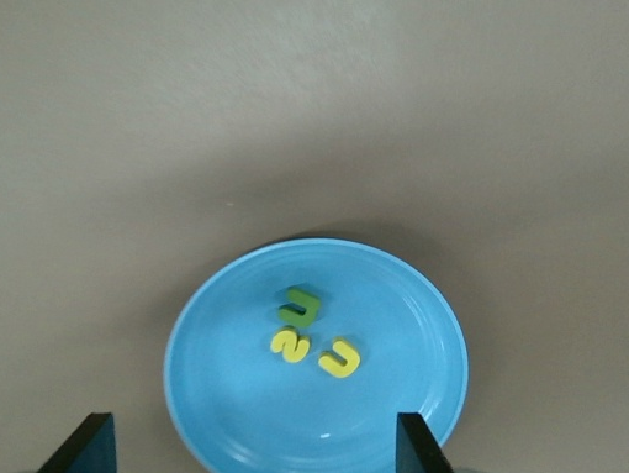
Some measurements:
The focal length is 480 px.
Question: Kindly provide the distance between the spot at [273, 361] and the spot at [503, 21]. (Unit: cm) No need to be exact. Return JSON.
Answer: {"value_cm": 25}

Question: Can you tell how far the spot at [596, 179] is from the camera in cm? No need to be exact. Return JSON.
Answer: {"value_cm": 31}

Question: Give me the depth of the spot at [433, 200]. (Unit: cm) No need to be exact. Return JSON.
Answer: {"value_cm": 31}

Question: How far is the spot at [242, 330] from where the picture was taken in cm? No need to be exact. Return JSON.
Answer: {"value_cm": 31}

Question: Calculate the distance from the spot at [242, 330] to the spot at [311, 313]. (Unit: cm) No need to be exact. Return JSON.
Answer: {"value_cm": 5}

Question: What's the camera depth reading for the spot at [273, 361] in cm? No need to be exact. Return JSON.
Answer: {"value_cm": 32}

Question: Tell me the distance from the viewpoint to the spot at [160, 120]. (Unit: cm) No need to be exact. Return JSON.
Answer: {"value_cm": 28}

